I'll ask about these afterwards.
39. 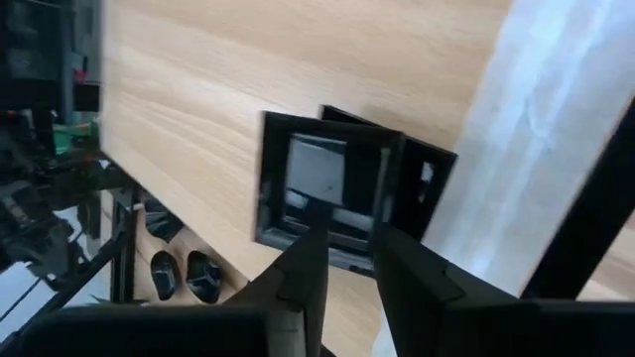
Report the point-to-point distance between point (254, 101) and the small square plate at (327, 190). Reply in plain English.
Somewhere around 3.9 in.
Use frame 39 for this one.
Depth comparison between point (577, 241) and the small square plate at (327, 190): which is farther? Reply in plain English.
The small square plate at (327, 190) is farther.
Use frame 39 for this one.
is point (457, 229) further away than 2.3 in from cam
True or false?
true
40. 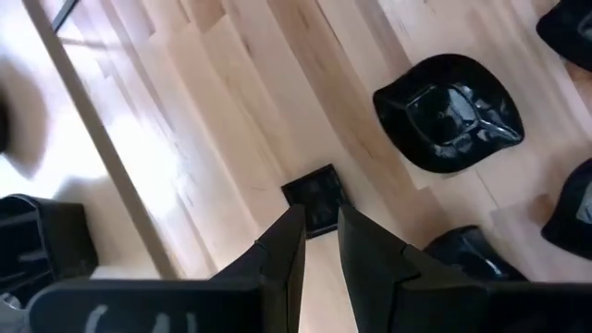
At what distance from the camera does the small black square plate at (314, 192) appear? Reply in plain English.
It's 11.9 in away.
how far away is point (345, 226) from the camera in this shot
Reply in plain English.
3.7 in.
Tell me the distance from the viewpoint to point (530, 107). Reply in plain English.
9.0 in or so.
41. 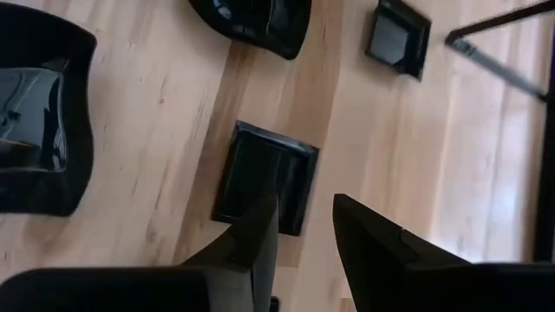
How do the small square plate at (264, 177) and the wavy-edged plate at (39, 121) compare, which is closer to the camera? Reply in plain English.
The nearer one is the wavy-edged plate.
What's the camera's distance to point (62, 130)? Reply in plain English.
Roughly 5.4 in.
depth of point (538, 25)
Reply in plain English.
The camera is 14.2 in from point (538, 25).
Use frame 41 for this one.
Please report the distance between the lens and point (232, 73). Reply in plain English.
I'd estimate 7.4 in.
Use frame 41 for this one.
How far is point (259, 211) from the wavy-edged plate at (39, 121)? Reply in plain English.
5.1 in
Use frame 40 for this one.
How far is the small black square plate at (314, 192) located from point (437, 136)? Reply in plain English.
4.9 in or so.
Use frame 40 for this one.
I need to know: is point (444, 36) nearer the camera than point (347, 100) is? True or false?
true
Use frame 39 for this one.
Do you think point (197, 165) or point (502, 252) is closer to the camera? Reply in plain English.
Looks like point (502, 252).
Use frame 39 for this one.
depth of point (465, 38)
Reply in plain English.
Maybe 4.8 in.
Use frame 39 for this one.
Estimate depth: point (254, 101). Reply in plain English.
7.8 in from the camera.
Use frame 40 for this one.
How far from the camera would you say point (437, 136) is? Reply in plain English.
Maybe 9.5 in.
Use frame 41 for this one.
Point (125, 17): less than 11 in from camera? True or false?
true
